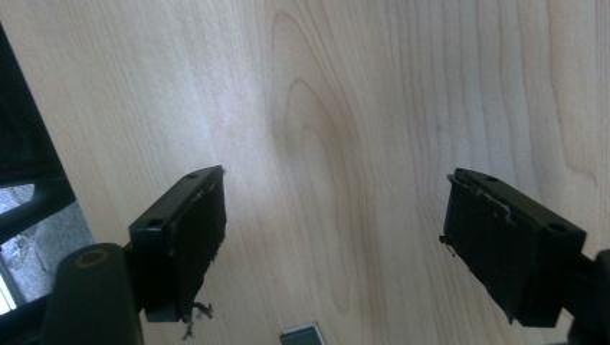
**Distance, the table at (x=346, y=94) to pixel (x=173, y=128)? Tell me briefly.**
The 3D distance between the table at (x=346, y=94) and pixel (x=173, y=128) comes to 8.4 cm.

**What's the camera depth reading for the table at (x=346, y=94)? Tell me briefly.**
The table at (x=346, y=94) sits 14.4 cm from the camera.

**I'd like the distance from the camera to pixel (x=489, y=272). Tell me briefly.**
The camera sees pixel (x=489, y=272) at a depth of 8.2 cm.

**distance from camera to pixel (x=404, y=134)? Tell me briefly.**
From the lens, pixel (x=404, y=134) is about 14.8 cm away.

**Find out if pixel (x=354, y=84) is farther than 40 cm from the camera
Return a boolean.**
false

**How far back from the lens is pixel (x=82, y=147)? Tell me briefly.**
Pixel (x=82, y=147) lies at roughly 15.4 cm from the camera.

